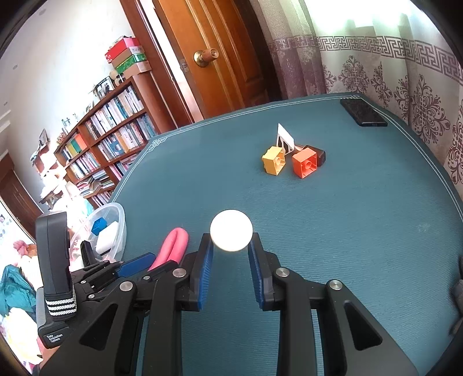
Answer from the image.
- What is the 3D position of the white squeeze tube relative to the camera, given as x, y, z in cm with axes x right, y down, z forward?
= (0.0, 2.6, 10.9)
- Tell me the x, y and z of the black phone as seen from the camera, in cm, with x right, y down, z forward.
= (31.2, -18.9, 29.4)
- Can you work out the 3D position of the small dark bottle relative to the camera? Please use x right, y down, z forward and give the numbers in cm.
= (13.6, -5.6, 23.4)
